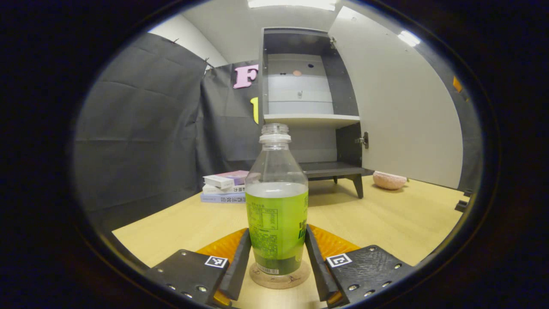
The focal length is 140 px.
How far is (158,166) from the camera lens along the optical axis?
2.111 feet

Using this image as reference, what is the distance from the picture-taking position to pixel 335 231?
0.270 m

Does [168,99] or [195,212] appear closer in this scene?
[195,212]

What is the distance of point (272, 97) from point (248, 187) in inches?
27.87

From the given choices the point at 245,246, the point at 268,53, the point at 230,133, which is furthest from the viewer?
the point at 230,133

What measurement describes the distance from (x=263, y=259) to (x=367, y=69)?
570 mm

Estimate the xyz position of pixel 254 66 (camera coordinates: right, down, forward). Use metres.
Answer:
(-0.199, -1.057, 1.125)

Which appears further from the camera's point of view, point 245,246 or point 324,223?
point 324,223

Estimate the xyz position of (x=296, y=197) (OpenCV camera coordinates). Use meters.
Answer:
(0.018, 0.037, 0.103)

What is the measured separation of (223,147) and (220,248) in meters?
0.988

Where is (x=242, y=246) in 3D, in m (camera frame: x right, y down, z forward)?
(-0.026, 0.088, 0.093)

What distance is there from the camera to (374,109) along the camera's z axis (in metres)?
0.314

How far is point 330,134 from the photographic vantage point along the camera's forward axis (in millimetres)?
681

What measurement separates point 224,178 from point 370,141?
0.581 m

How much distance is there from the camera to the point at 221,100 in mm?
1065

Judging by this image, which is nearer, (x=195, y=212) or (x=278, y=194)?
(x=278, y=194)

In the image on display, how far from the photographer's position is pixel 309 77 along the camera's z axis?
2.257 ft

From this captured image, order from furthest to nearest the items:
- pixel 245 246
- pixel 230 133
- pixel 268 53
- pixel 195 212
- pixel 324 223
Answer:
pixel 230 133
pixel 268 53
pixel 195 212
pixel 324 223
pixel 245 246

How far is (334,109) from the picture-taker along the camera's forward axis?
0.673 meters

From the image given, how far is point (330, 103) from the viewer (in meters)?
0.697

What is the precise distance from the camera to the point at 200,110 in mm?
1026

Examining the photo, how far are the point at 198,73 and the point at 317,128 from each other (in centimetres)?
134.4

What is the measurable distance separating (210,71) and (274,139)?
1634mm
